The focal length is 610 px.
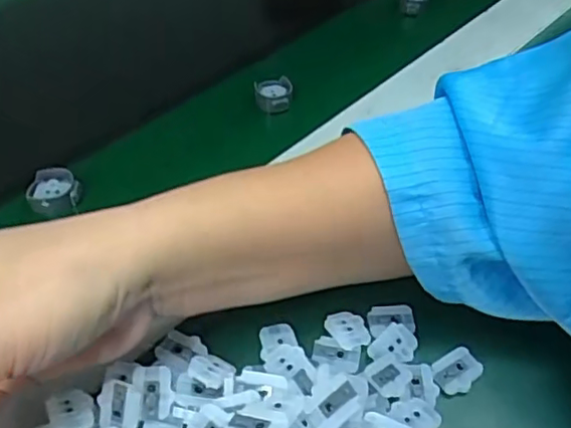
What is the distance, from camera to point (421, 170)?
0.256m

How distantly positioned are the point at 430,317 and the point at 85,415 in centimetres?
15.8

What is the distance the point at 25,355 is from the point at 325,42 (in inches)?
16.78

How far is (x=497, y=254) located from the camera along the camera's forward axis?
0.254 m

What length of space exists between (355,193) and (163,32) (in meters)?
1.075

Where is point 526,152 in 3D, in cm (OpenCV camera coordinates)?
(9.9, -2.5, 24.7)

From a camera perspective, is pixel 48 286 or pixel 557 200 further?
pixel 557 200

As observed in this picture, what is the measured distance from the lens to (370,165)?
10.34 inches

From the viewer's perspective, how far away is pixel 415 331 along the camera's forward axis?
0.935 ft

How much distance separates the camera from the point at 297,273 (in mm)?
258

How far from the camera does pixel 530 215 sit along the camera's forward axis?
9.76 inches

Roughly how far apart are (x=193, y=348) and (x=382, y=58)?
1.310 feet

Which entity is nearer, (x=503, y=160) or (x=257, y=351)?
(x=503, y=160)

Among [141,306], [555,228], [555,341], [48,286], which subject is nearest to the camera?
[48,286]

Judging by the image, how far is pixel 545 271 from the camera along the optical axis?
25.2 centimetres

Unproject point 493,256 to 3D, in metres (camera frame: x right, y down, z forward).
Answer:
(0.088, 0.018, 0.255)

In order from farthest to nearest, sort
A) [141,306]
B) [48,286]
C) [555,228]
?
[555,228], [141,306], [48,286]

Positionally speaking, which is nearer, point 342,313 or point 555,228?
point 555,228

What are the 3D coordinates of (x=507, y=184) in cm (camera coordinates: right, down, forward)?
(9.1, -1.2, 24.8)

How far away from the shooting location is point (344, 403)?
23.2cm

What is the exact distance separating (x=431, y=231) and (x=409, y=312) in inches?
2.11

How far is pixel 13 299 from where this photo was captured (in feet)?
0.618

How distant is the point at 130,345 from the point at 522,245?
6.41 inches
